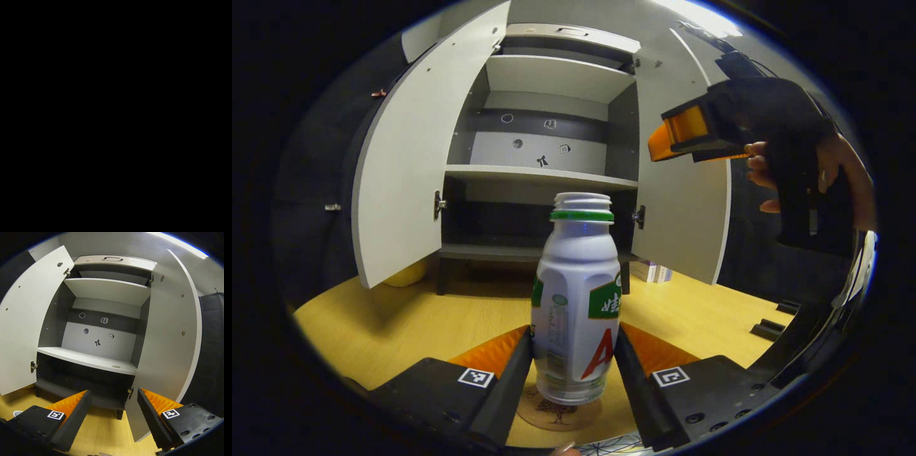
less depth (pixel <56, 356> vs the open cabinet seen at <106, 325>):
pixel <56, 356>
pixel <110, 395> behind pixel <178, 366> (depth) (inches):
13.8
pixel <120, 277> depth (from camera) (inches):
20.9
